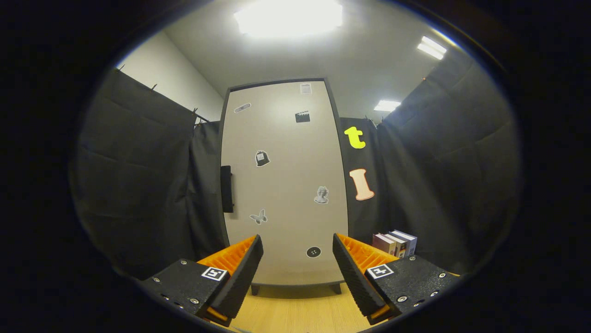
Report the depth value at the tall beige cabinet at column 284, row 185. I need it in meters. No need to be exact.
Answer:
Roughly 0.40 meters
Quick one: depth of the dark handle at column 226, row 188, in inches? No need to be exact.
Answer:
Roughly 15 inches
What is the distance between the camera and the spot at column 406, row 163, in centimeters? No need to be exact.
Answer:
Roughly 82 centimeters
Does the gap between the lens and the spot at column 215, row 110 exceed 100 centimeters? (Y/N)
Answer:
Y
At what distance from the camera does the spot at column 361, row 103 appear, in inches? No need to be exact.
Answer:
Roughly 115 inches
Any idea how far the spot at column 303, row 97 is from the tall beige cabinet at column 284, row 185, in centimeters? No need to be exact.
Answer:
Roughly 33 centimeters
